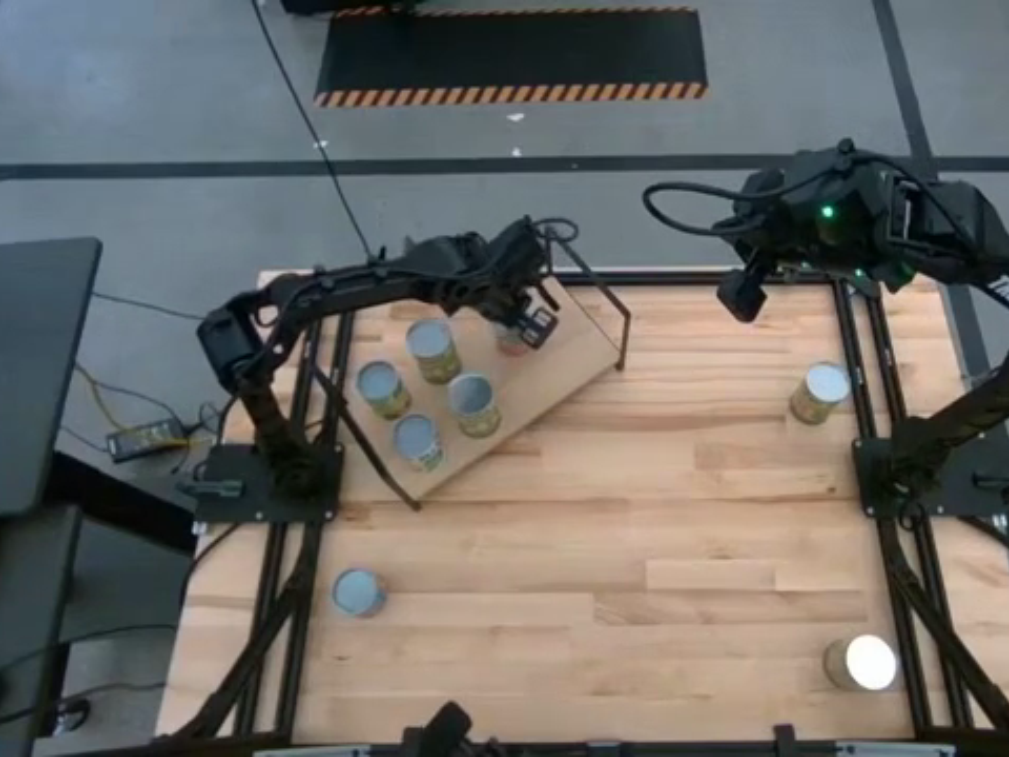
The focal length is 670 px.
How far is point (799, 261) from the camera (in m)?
0.643
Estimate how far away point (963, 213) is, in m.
0.541
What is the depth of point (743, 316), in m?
0.669
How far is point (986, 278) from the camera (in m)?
0.581
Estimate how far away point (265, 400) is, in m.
0.784
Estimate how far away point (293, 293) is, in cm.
69.3
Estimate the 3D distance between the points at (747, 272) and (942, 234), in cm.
17.5
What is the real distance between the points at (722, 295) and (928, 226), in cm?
18.8
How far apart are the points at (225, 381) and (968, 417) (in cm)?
83.7
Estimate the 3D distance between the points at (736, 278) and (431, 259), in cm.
35.8
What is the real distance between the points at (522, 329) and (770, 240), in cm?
42.5
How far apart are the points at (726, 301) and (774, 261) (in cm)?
6.9
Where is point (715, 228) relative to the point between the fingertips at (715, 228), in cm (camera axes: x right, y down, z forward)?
-0.2, 0.2, -1.0
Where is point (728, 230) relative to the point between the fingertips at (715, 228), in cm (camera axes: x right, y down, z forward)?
0.8, 0.9, -3.1
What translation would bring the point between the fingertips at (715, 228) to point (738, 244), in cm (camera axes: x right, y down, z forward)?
1.0, 3.3, -7.0
